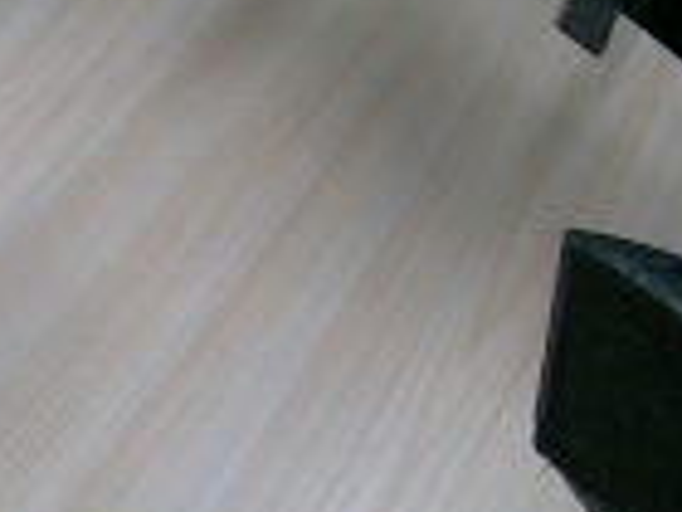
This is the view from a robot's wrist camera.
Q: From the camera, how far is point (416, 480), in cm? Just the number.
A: 28.7
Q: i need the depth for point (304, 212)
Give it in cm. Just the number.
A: 31.3
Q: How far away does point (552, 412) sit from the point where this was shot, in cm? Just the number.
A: 10.4
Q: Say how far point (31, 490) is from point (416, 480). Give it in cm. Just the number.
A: 10.5
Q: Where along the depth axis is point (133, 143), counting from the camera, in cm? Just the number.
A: 29.3
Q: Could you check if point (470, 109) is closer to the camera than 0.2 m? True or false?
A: false
